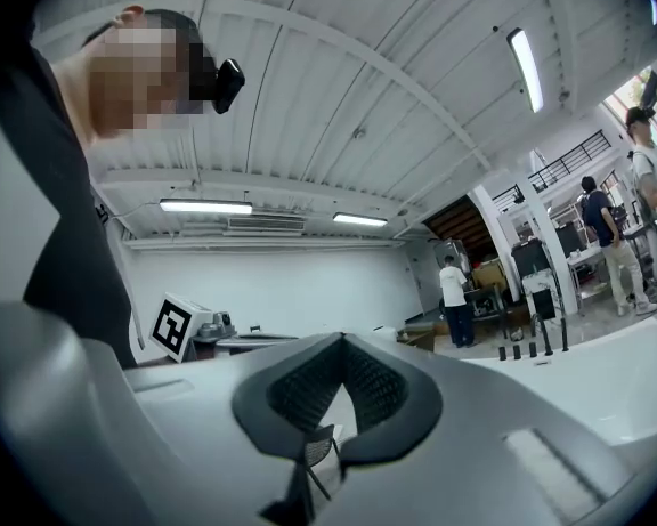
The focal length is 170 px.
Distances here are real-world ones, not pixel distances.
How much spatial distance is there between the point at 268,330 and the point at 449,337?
3.548 metres

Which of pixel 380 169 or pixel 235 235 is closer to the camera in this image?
pixel 380 169

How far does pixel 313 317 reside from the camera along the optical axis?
11.040 ft

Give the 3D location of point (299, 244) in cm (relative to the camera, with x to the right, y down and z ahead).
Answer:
(-56.2, -34.8, 327.7)

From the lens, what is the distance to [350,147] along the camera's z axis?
5.816 ft

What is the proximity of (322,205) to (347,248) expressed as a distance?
1547mm

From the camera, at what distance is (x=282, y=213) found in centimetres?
261.5

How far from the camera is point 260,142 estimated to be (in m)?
1.504

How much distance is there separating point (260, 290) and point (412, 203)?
11.660 feet

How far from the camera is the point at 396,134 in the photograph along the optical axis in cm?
160.4

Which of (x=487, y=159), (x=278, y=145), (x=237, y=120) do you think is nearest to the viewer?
(x=237, y=120)

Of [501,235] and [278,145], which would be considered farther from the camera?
[501,235]

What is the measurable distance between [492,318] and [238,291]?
14.296ft

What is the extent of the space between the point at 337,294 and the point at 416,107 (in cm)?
349.1

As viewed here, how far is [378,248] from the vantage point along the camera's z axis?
15.495ft

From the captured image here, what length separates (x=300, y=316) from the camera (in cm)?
327.8

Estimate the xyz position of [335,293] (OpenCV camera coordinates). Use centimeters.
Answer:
(15.8, 67.8, 373.9)

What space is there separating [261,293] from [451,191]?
416.4cm

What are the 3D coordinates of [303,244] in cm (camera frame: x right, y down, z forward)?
(-48.0, -35.3, 332.2)

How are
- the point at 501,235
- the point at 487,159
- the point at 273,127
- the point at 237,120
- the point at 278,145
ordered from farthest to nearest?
the point at 501,235
the point at 487,159
the point at 278,145
the point at 273,127
the point at 237,120

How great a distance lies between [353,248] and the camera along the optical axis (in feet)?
14.023

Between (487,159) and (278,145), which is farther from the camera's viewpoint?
(487,159)

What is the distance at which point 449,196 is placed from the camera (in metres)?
2.754
